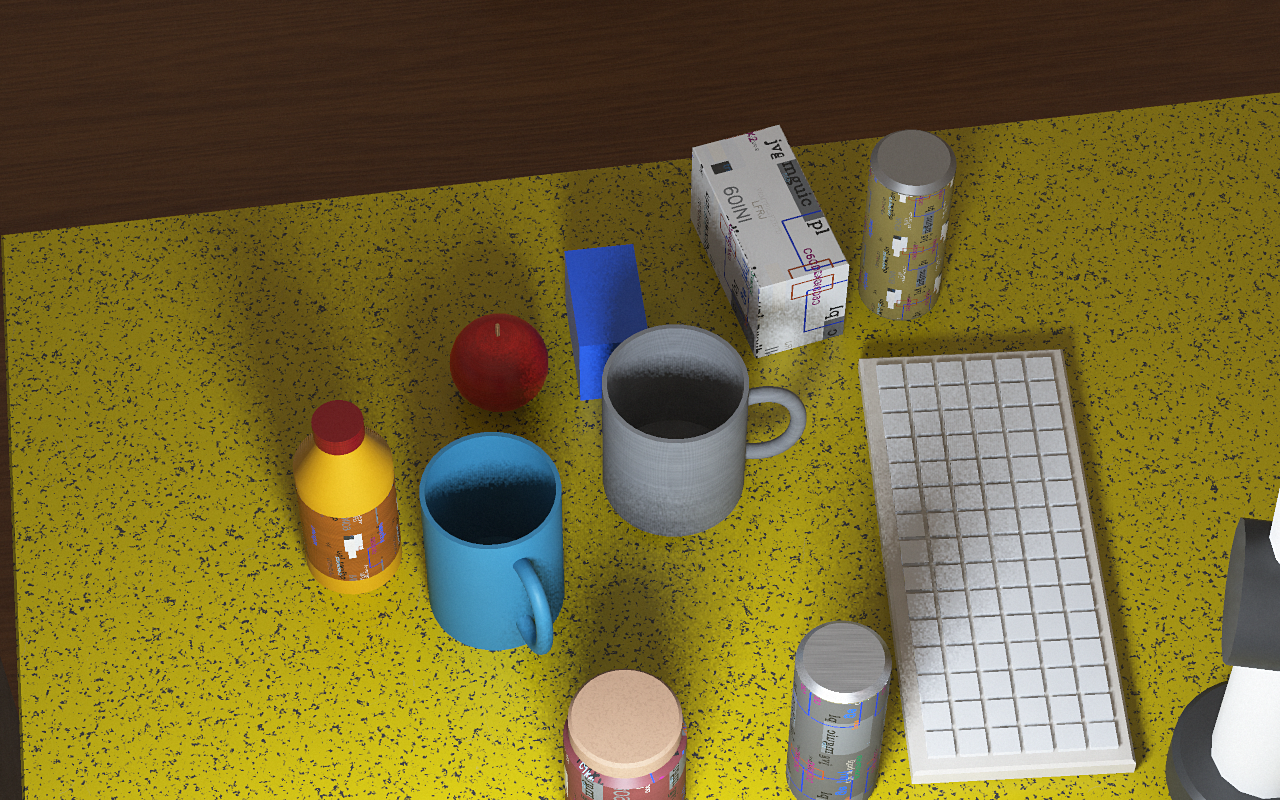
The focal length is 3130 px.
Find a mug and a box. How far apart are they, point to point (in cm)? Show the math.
Mug: pixel (494, 510), depth ≈ 189.2 cm
Box: pixel (768, 241), depth ≈ 196.3 cm
Difference across the image ≈ 23.7 cm
Depth difference = 196.3 - 189.2 = 7.1 cm
Straight-line distance = sqrt(difference across the image^2 + depth difference^2) = sqrt(23.7^2 + 7.1^2) = 24.7 cm
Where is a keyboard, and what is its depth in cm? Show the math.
Position in the image: (992, 569)
Edges: (885, 579), (1098, 552)
Span in the image = sqrt((1098 - 885)^2 + (579 - 552)^2) = 215 px
Actual span ≈ 13.2 cm
Depth = focal length * actual span / span in the image = 3130 * 13.2 / 215 = 192.2 cm
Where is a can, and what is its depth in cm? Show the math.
Position in the image: (837, 712)
Edges: (791, 707), (885, 715)
Span in the image = sqrt((885 - 791)^2 + (715 - 707)^2) = 94 px
Actual span ≈ 5.2 cm
Depth = focal length * actual span / span in the image = 3130 * 5.2 / 94 = 173.1 cm
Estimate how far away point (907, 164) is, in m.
1.921
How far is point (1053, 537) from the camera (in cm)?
190.4
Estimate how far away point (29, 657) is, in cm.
186.8
